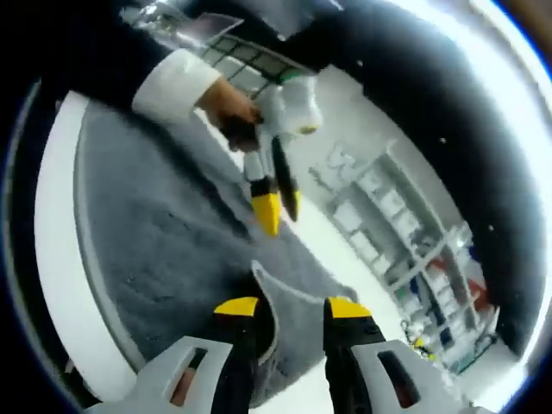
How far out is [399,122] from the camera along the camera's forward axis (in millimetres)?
2319

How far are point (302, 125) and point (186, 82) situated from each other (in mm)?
166

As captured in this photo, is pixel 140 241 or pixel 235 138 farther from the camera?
pixel 235 138

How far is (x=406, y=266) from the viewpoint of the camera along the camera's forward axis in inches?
97.99

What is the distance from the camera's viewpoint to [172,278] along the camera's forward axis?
9.9cm

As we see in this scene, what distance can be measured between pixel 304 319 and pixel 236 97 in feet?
0.906

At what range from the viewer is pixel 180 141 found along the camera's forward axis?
0.249 m

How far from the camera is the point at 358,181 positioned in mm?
2113

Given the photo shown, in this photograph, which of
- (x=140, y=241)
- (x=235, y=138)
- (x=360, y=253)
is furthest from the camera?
(x=360, y=253)

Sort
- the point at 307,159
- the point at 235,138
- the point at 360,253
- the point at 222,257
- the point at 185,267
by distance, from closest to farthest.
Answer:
the point at 185,267
the point at 222,257
the point at 235,138
the point at 360,253
the point at 307,159

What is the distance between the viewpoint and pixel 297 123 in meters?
0.196

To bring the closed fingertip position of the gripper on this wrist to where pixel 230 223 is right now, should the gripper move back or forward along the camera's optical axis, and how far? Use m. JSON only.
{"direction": "forward", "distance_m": 0.085}

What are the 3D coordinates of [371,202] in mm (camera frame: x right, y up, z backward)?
(1278, 191, -2592)

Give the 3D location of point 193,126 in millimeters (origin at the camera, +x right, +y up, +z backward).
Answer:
(-226, 212, -360)

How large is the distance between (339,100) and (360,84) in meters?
0.539

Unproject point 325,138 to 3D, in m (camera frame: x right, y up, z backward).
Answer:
(0.594, 1.196, -2.651)

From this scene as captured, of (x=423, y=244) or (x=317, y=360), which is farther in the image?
(x=423, y=244)

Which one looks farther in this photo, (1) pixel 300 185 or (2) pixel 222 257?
(1) pixel 300 185

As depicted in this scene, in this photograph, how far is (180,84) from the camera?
0.160 meters

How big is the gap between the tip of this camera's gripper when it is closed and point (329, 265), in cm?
32.4

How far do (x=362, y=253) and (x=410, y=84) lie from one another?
8.201 ft

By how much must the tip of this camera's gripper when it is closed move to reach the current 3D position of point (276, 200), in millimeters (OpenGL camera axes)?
(-25, 73, -98)

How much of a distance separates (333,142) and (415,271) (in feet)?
7.311

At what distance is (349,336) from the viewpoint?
0.064 metres

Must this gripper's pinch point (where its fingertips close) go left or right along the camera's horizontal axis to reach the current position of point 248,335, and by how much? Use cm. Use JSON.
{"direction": "left", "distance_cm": 2.8}

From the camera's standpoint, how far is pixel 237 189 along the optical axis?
0.313 meters

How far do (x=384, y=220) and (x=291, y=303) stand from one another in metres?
2.804
